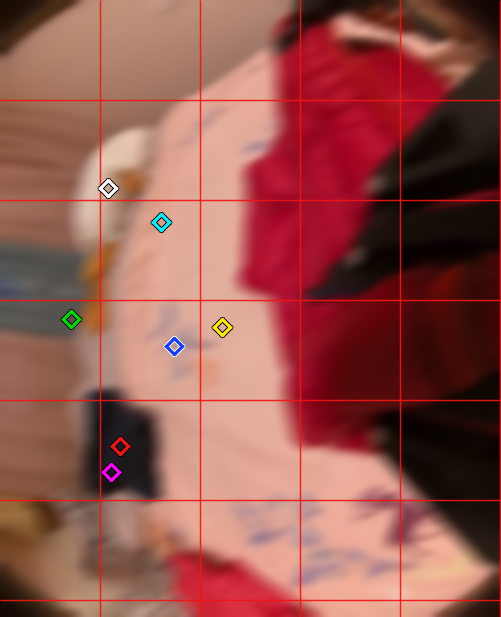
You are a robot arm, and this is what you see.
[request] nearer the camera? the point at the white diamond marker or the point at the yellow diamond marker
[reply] The point at the yellow diamond marker
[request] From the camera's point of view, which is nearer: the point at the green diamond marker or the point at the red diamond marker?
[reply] The point at the red diamond marker
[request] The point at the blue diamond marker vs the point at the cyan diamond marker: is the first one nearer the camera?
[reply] Yes
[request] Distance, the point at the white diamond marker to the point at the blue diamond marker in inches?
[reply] Approx. 21.0 inches
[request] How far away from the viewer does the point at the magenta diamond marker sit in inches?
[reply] Approx. 14.6 inches
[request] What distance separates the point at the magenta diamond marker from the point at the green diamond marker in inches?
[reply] Approx. 31.7 inches
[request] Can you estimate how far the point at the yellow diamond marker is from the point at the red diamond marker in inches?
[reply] Approx. 13.8 inches
